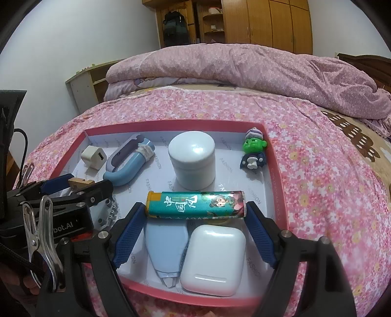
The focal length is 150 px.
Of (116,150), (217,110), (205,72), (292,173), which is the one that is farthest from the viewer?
(205,72)

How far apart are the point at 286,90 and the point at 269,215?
0.515 m

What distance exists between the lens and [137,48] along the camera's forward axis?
6.180 ft

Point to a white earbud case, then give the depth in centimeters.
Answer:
[215,259], 8.7 centimeters

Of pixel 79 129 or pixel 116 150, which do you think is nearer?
pixel 116 150

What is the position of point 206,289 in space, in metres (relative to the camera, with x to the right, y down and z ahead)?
(0.007, 0.083, 0.073)

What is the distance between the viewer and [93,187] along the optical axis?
0.118 meters

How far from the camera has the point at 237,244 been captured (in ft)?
0.303

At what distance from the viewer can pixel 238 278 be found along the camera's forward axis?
3.02 inches

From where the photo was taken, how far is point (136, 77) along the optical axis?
63.0 centimetres

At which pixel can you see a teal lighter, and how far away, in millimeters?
[196,203], 113 millimeters

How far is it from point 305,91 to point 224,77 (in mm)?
325

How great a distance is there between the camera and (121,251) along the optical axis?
0.066 metres

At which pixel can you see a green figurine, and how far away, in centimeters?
(254, 151), 14.7 centimeters

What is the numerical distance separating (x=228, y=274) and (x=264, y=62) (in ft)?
2.223

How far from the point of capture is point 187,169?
0.122m

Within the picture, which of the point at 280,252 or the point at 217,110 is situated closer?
the point at 280,252

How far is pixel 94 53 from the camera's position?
111.9 centimetres

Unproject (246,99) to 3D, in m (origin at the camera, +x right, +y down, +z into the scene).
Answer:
(0.134, -0.173, 0.357)

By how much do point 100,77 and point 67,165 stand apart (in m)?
1.413

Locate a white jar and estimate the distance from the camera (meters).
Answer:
(193, 159), 0.118 meters
